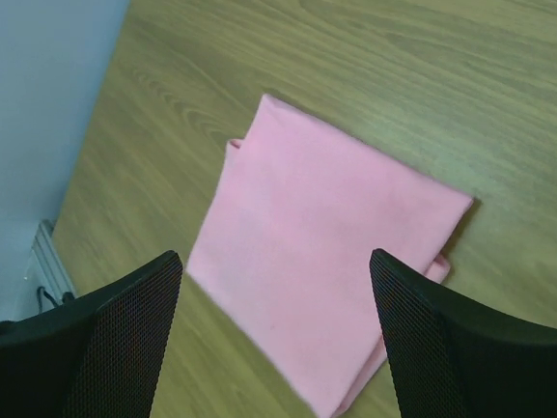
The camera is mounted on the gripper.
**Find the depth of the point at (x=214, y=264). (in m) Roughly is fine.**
0.41 m

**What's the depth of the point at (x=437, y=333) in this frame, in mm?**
84 mm

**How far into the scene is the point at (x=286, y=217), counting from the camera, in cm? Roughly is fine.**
36 cm

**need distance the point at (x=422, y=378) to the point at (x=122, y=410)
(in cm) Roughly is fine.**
8 cm

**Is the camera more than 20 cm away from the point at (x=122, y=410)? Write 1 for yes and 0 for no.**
0

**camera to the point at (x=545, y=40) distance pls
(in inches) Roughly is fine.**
9 in

